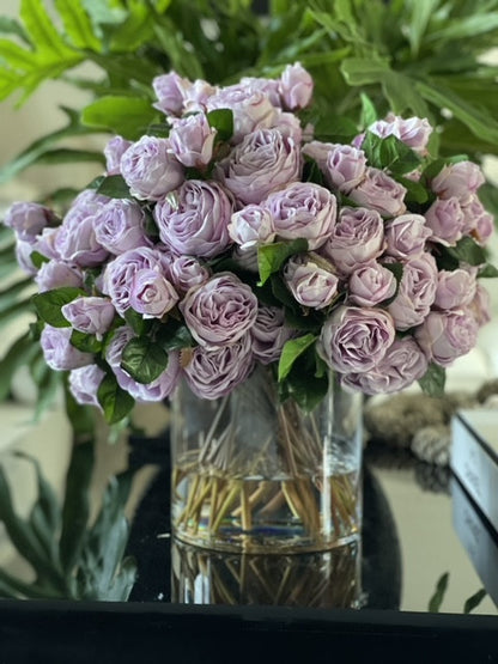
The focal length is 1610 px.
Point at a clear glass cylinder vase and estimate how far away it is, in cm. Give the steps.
Location: (265, 469)
Edge pixels: (174, 467), (358, 471)
Apparent size = sqrt((358 - 174)**2 + (471 - 467)**2) = 184 px
Actual size ~ 18.8 cm
Distance = focal length * actual size / apparent size = 1610 * 18.8 / 184 = 164.5 cm
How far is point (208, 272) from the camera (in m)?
1.481
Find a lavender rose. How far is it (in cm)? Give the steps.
Location: (390, 370)
Edge pixels: (346, 387), (424, 354)
Apparent size = sqrt((424 - 346)**2 + (387 - 354)**2) = 85 px
Actual size ~ 7.9 cm
Distance = focal length * actual size / apparent size = 1610 * 7.9 / 85 = 149.6 cm
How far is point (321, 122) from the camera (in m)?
1.640
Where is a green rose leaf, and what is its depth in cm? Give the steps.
Location: (389, 153)
Edge pixels: (363, 142), (417, 165)
Apparent size = sqrt((417 - 363)**2 + (165 - 142)**2) = 59 px
Actual size ~ 5.5 cm
Distance = focal length * actual size / apparent size = 1610 * 5.5 / 59 = 150.1 cm
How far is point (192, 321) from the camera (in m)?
1.451
